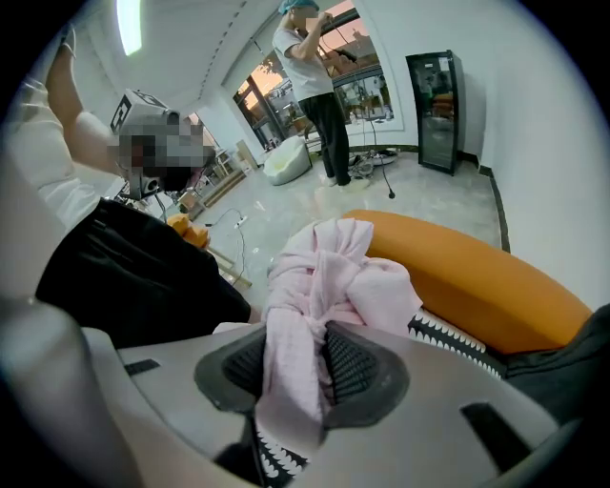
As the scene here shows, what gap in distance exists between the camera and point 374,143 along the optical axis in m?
1.661

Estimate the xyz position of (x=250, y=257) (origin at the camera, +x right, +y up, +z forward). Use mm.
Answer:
(-485, -90, 1265)

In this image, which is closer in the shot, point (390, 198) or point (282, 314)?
point (282, 314)

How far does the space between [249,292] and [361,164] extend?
64.20 inches

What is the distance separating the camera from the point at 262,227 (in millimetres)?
1515

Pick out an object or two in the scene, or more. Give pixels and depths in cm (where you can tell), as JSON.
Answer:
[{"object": "orange armrest", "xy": [477, 275]}, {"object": "bunched pink cloth", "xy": [335, 272], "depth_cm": 11.2}]

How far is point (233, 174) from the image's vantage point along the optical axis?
3654mm

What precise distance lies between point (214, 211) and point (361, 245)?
3.423m

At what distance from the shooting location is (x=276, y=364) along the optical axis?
84mm

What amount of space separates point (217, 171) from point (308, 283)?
17.592 feet

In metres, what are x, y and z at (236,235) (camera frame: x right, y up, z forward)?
(-0.795, 0.143, 1.626)

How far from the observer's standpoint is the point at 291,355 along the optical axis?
3.38 inches

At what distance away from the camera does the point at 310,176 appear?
1.891m

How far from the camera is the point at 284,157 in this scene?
197.3 cm

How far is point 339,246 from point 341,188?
4.875ft

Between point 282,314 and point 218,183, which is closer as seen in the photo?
point 282,314

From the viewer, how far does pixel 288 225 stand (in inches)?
53.48

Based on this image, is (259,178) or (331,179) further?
(259,178)
